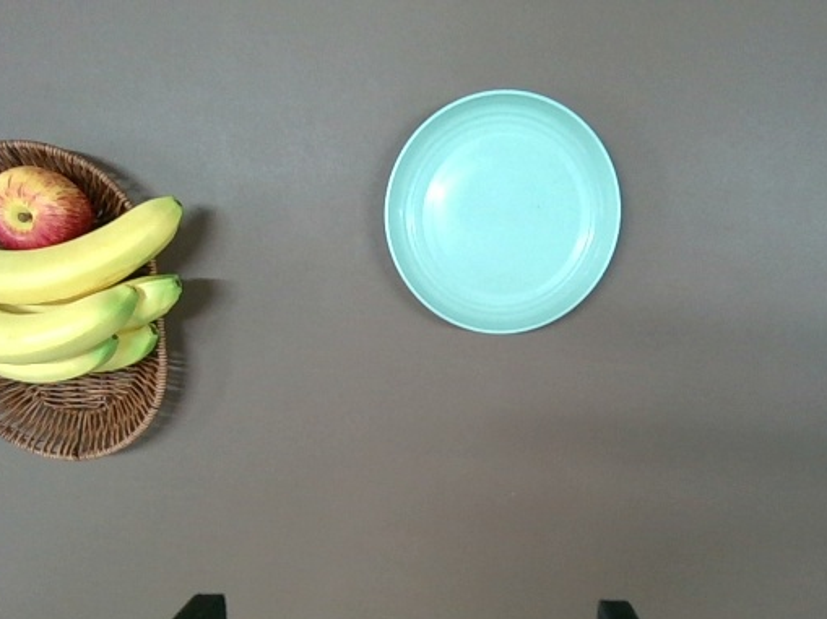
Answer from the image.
Left/right direction to push the mint-green plate located at [502, 199] to the wicker basket located at [83, 418]: left.
In image terms, the vertical direction the mint-green plate located at [502, 199] must move to reach the wicker basket located at [83, 418] is down.
